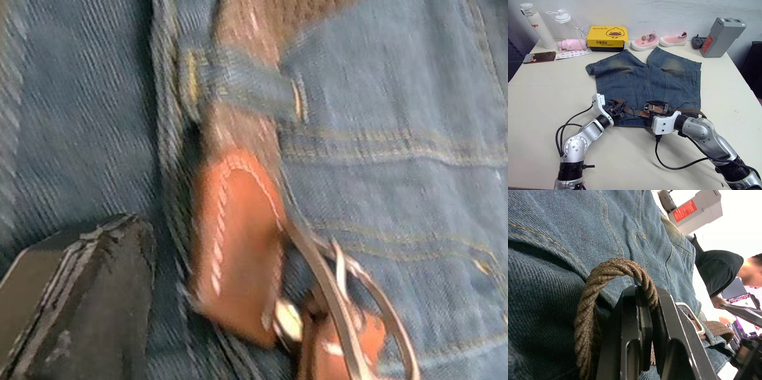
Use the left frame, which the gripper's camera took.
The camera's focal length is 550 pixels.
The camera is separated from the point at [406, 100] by 21 cm.
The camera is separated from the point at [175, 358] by 10 cm.
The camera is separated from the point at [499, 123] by 28 cm.
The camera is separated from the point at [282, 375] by 11 cm.
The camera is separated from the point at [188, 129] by 12 cm.
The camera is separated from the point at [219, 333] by 11 cm.
